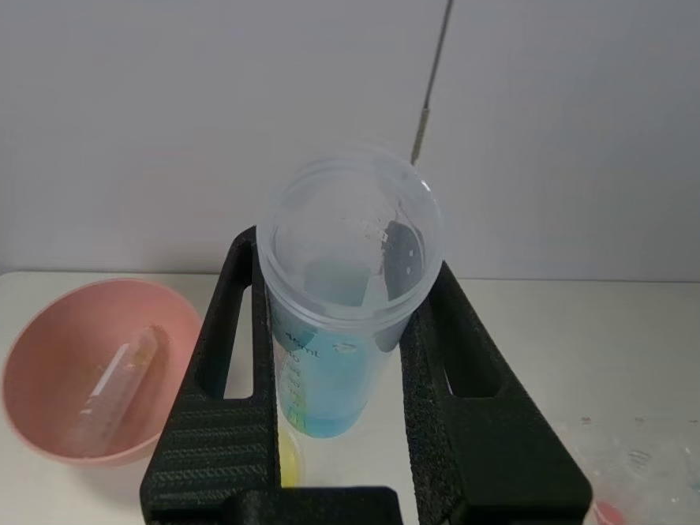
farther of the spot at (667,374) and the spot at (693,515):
spot at (667,374)
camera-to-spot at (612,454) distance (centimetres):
43
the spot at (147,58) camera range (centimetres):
32
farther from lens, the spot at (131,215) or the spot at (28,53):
spot at (131,215)
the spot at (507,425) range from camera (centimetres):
8
